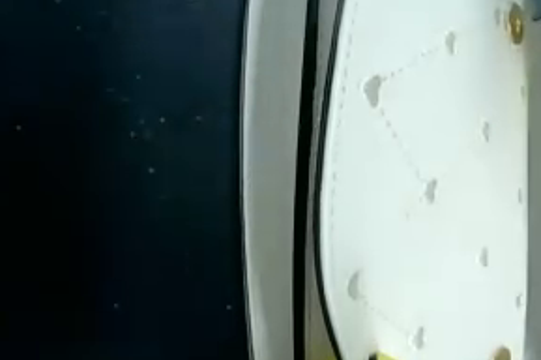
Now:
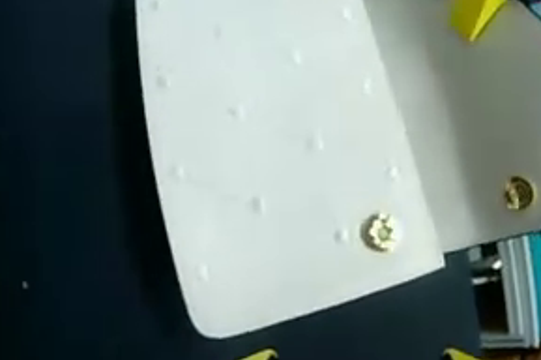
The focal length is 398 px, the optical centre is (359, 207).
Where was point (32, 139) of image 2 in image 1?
[104, 77]
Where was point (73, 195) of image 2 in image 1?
[174, 206]
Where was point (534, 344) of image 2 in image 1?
out of view
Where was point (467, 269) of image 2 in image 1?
out of view
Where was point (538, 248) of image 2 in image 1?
out of view
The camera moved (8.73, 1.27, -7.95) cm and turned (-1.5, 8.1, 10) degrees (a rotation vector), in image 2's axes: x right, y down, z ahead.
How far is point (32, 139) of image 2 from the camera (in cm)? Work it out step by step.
Match in image 1: (104, 77)
Lens distortion: too large to triangulate
Estimated depth ≈ 14.8 cm
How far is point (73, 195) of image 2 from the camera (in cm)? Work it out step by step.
Match in image 1: (174, 206)
Lens distortion: too large to triangulate
Estimated depth ≈ 16.6 cm
